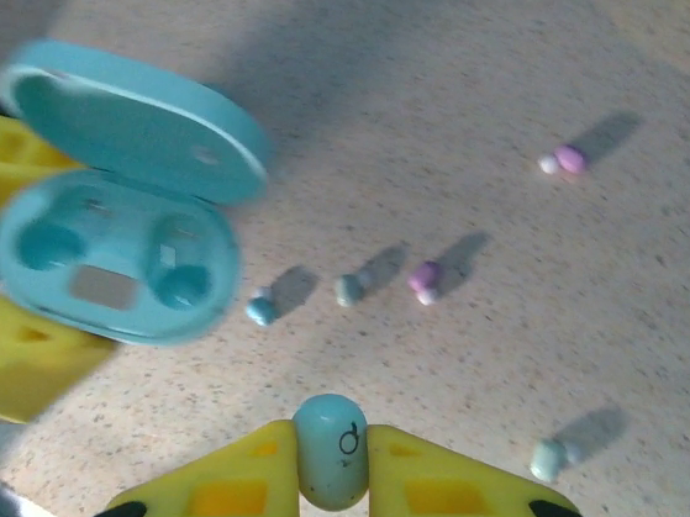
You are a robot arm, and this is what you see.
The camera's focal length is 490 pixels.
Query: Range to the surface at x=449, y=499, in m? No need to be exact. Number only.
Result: 0.07
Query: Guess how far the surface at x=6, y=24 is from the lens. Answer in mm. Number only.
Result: 498
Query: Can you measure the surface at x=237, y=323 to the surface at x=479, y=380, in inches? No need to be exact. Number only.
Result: 6
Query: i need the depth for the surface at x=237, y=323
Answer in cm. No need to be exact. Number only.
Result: 33
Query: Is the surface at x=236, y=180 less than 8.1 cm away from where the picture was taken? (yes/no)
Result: No
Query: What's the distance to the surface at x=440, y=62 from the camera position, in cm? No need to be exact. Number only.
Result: 37
